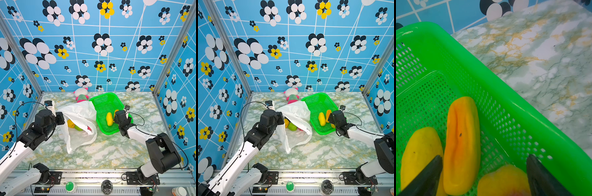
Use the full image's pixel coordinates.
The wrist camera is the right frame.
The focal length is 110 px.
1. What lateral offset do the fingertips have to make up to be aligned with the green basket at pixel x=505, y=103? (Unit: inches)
Right 1.0 inches
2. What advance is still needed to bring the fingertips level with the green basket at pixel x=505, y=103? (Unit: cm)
3.9 centimeters
